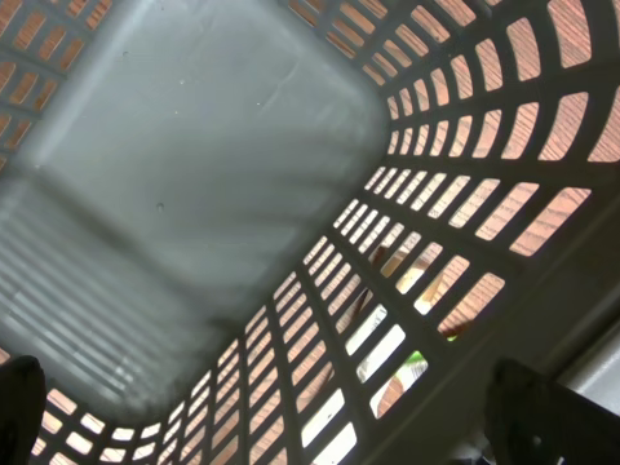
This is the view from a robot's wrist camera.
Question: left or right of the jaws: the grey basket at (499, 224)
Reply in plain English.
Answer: The grey basket at (499, 224) is positioned to the gripper's right.

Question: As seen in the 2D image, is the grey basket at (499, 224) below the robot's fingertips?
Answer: No.

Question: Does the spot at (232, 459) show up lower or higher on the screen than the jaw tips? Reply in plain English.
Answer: The spot at (232, 459) is lower in the picture.

